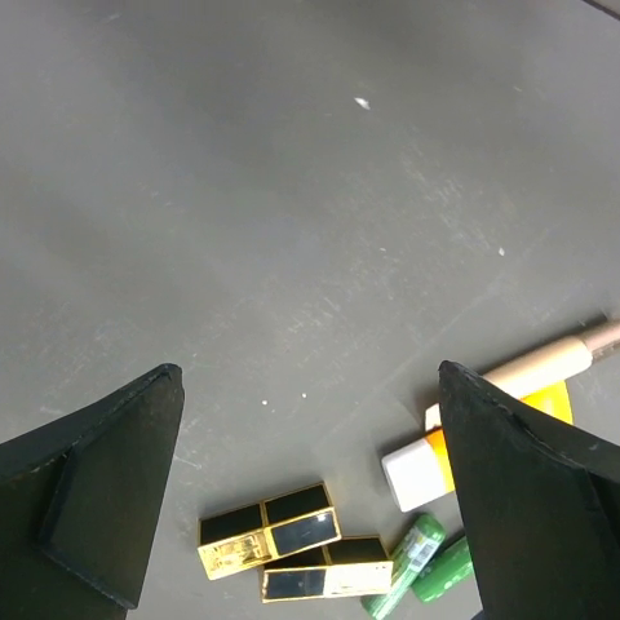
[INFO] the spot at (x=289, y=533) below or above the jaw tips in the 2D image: Below
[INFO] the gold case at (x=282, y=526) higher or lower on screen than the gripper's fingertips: Lower
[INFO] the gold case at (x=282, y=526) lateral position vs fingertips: Left 0.5 in
